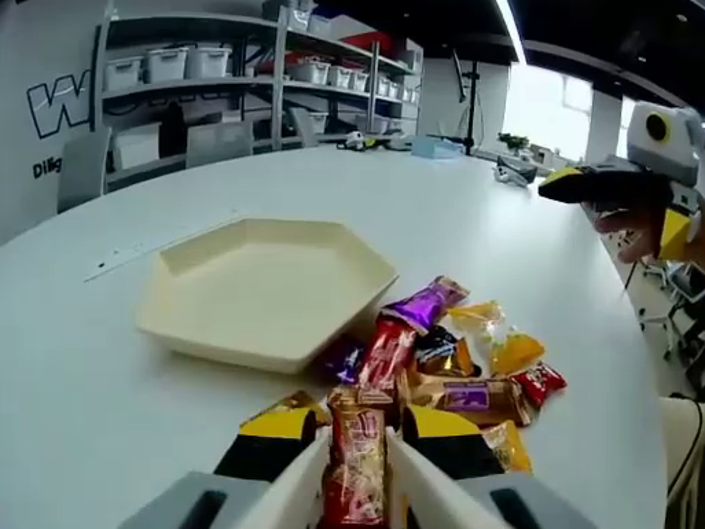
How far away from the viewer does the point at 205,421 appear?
130 millimetres

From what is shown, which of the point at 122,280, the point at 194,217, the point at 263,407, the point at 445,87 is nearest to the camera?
the point at 263,407

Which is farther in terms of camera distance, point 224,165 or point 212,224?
point 224,165

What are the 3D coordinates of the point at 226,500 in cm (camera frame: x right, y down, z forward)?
(-2.9, 5.3, 4.5)

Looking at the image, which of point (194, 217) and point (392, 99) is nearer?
point (194, 217)

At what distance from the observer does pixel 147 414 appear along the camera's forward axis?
12.4cm

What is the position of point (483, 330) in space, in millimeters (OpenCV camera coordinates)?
(96, 48, 194)

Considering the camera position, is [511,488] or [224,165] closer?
[511,488]

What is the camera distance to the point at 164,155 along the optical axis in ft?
5.764

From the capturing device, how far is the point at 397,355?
17.0 centimetres

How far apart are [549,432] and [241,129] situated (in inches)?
80.98

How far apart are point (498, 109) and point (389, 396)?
18.016ft

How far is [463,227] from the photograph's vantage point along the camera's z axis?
16.65 inches

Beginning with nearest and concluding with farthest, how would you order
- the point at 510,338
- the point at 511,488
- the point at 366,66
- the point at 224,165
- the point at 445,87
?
the point at 511,488 → the point at 510,338 → the point at 224,165 → the point at 366,66 → the point at 445,87

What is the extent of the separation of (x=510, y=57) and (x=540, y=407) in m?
5.767

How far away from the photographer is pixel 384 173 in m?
0.754

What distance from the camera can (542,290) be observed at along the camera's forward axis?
0.895 ft

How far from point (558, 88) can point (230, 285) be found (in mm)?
5816

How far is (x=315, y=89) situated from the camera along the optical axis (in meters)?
2.562

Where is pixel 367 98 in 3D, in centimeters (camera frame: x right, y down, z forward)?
(18.0, -205.2, 315.5)

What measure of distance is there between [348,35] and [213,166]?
139.64 inches

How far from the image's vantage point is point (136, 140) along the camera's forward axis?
1466 mm

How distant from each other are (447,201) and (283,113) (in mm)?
2449
